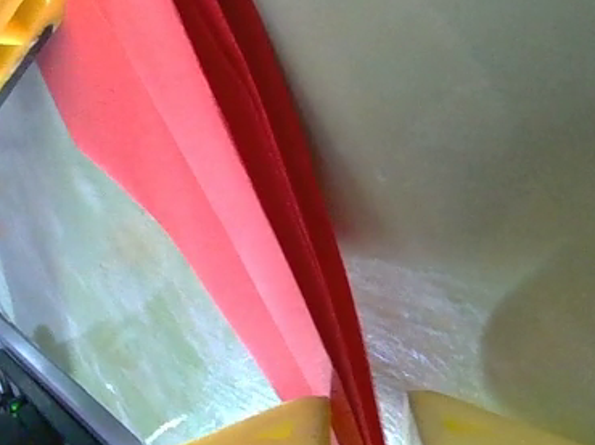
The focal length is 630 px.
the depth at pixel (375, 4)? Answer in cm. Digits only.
7.3
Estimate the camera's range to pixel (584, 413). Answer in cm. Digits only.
7.4
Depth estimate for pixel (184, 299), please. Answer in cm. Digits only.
15.9
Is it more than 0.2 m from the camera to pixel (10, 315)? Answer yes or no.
yes
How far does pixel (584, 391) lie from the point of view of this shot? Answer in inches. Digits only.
2.8
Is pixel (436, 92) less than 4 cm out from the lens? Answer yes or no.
no
